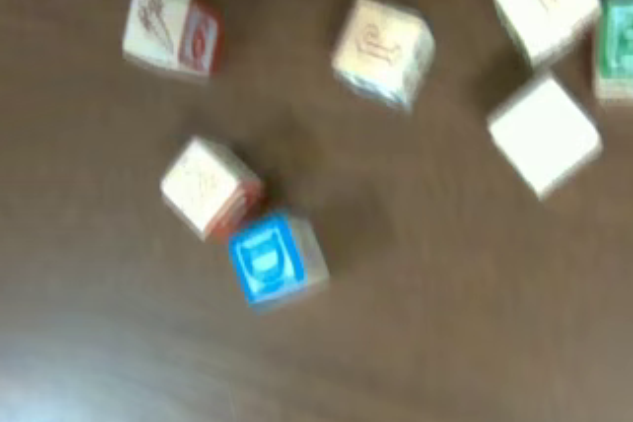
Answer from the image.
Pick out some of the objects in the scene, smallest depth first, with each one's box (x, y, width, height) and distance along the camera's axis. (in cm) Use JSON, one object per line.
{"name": "white cube", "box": [489, 75, 112, 124], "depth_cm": 24.2}
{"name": "blue and white cube", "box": [229, 213, 100, 95], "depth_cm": 27.5}
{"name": "white cube", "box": [162, 138, 102, 101], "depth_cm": 28.3}

